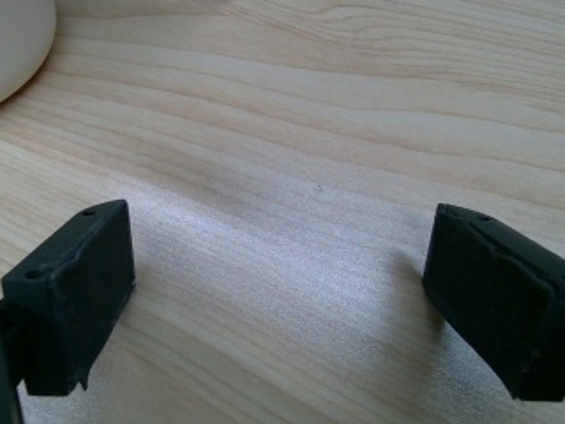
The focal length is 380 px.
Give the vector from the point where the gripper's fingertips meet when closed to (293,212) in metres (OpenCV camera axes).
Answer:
(0.005, -0.008, 0.002)

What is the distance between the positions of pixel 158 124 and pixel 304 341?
82mm

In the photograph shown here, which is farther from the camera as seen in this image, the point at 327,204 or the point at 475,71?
the point at 475,71

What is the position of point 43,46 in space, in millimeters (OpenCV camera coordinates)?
(-84, -58, 126)

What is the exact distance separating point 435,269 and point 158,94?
0.103 meters

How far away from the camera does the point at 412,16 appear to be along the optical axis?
161 millimetres

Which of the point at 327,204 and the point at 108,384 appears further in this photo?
the point at 327,204

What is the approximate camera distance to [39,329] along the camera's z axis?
2.31 inches

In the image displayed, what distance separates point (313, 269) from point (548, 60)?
127mm

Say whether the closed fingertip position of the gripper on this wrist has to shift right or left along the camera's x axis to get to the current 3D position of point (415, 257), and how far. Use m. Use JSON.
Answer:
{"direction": "right", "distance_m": 0.039}

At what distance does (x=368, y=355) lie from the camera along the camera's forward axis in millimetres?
98

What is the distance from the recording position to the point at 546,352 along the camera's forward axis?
67mm

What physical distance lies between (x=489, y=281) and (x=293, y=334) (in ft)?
0.152

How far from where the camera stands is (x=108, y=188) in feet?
0.368

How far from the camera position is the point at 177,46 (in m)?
0.142

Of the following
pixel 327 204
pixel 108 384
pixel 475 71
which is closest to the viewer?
pixel 108 384

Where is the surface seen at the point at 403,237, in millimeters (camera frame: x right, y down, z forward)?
(35, 7, 114)

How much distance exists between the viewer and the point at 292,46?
0.482 feet

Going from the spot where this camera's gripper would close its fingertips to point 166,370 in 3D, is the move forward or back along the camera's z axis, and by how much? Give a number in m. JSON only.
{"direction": "back", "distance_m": 0.022}

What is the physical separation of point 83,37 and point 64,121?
0.041 metres

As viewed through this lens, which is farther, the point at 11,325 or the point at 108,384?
the point at 108,384

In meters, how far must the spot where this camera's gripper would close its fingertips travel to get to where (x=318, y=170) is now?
0.027

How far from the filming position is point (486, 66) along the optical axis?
15.1cm

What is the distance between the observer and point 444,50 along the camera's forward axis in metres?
0.153

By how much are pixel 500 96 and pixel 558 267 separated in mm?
97

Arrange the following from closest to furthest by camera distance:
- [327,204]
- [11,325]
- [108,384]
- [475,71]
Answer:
[11,325] → [108,384] → [327,204] → [475,71]

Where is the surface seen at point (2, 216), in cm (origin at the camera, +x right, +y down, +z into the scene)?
(-8.2, 0.1, 10.4)
